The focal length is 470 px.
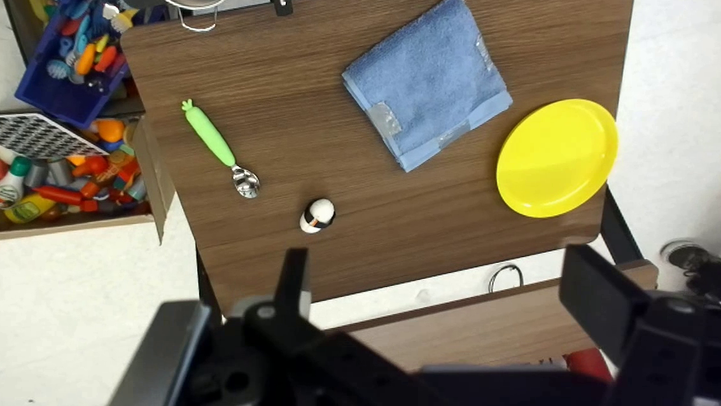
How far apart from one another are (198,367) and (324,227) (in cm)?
56.1

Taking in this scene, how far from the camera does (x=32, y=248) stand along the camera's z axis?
1.395 m

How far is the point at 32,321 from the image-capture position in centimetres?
150.9

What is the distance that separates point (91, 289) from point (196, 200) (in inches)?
43.66

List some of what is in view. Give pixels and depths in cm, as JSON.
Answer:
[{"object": "spoon", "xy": [210, 135], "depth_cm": 56.1}, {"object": "desk", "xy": [293, 119], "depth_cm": 59.7}, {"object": "yellow plate", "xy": [557, 158], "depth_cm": 67.4}, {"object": "folded blue towel", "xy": [430, 82], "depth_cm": 57.0}]

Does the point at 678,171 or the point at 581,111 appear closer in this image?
the point at 581,111

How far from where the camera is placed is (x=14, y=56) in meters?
1.150

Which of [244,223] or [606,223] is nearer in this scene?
[244,223]

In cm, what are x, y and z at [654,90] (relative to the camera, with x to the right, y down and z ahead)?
(87.1, -33.5, 139.8)

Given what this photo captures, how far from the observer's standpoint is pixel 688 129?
148.3 centimetres

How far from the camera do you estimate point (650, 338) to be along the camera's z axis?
3.72 inches

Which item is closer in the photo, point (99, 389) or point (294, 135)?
point (294, 135)

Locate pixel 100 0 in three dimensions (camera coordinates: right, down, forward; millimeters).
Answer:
(-475, -369, 853)

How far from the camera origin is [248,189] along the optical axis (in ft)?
1.973

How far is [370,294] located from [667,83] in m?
1.109

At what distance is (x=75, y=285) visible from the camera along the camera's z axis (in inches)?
58.01

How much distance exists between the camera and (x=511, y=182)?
0.676m

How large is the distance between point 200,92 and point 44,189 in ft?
3.010
